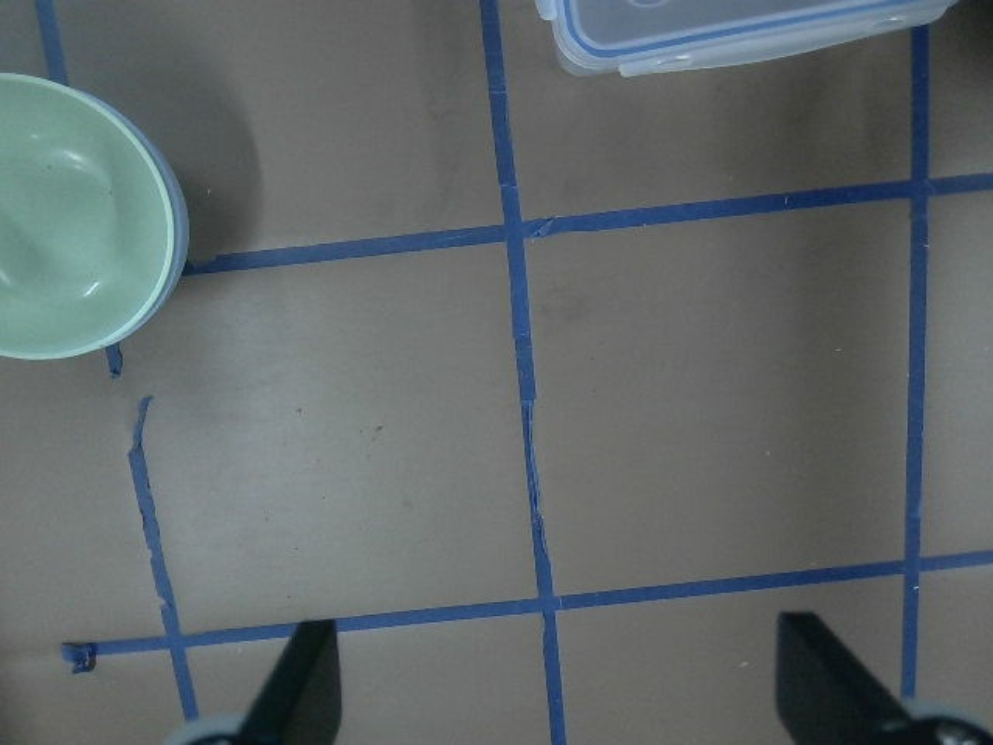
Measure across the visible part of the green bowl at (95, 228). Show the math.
True size: about 12.5 cm
Edges: (93, 98), (93, 349)
Apparent size = 349 - 98 = 251 px
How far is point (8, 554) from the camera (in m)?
0.46
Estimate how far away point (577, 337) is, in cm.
43.5
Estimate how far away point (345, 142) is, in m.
0.41
